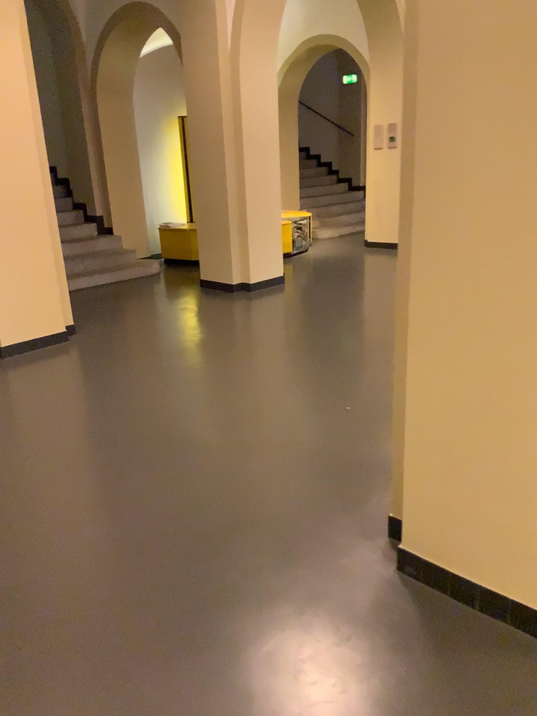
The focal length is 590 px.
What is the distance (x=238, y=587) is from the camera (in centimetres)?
201

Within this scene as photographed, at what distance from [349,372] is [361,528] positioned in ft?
5.58

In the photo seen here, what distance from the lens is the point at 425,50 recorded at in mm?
1582

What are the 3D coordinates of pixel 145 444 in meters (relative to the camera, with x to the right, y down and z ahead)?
(-0.63, 0.49, 3.06)

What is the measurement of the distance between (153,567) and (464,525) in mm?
1084

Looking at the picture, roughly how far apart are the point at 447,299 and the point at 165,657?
4.36 feet

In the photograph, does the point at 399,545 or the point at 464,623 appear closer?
the point at 464,623

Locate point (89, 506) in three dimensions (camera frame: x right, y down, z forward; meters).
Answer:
(-0.76, 0.66, 2.52)

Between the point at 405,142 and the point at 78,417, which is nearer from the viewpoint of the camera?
the point at 405,142

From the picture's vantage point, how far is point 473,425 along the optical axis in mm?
1720

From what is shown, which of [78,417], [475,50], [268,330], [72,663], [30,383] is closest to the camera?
[475,50]

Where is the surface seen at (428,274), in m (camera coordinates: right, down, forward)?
(0.48, -0.23, 1.75)

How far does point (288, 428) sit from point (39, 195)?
2.76 metres

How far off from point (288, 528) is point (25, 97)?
379 centimetres

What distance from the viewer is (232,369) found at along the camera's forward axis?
405 cm

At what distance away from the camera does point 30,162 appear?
440cm

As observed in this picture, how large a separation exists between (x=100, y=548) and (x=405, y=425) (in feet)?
4.03

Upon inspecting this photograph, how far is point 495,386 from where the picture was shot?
5.39 feet

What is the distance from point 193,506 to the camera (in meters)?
2.51

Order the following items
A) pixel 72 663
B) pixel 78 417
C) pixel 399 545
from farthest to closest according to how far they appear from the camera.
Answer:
1. pixel 78 417
2. pixel 399 545
3. pixel 72 663

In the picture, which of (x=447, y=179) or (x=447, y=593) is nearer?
(x=447, y=179)

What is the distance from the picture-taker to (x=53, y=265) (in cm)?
472

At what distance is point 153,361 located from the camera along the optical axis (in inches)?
169
